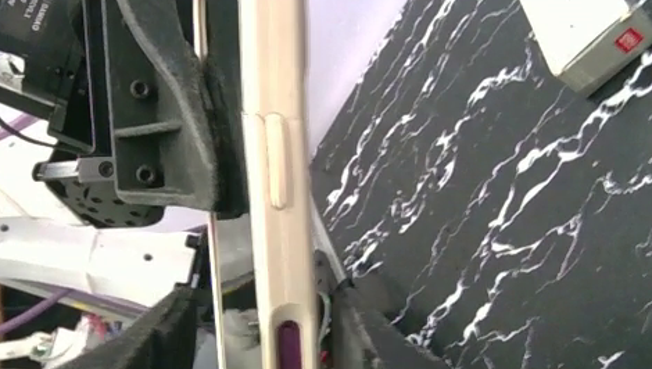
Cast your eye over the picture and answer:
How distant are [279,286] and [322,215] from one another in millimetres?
566

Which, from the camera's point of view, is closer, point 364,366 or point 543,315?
point 364,366

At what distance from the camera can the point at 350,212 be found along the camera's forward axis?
2.058 feet

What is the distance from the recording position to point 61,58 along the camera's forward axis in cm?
27.4

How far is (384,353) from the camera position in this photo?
97 mm

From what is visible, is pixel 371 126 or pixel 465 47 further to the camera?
pixel 371 126

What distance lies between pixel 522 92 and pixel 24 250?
411mm

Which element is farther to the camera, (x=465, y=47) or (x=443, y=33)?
(x=443, y=33)

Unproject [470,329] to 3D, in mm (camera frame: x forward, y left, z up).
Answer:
(405, -98, -98)

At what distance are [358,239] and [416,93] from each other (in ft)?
0.510

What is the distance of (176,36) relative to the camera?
183 mm

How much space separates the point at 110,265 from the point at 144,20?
0.343 metres

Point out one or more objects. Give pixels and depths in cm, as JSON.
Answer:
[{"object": "small white block", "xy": [586, 9], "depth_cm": 39.2}]

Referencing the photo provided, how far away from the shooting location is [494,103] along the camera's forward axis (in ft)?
1.612

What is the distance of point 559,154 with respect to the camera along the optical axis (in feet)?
1.330

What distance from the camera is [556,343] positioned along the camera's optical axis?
343 millimetres

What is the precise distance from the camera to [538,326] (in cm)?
35.9

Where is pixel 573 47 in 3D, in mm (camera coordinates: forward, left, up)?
(387, -153, 84)
